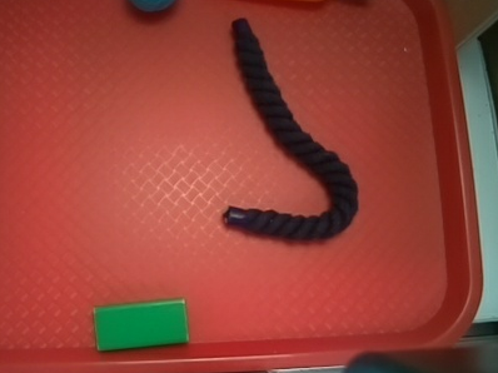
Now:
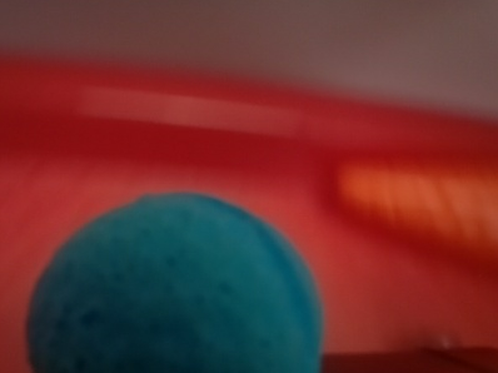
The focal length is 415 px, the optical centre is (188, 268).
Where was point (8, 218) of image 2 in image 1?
[107, 0]
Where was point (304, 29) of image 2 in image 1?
out of view
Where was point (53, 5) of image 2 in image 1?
out of view
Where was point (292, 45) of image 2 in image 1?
out of view
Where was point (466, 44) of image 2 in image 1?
out of view
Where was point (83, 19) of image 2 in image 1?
out of view
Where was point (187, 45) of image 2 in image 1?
out of view
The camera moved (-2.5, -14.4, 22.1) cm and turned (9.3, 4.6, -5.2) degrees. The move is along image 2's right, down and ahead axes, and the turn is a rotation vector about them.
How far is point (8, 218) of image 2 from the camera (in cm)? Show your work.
Same point in image 1: (107, 0)
Lens distortion: too large to triangulate
Estimated depth ≈ 10.1 cm
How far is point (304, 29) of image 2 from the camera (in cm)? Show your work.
Same point in image 1: out of view, so can't triangulate
Estimated depth ≈ 12.4 cm
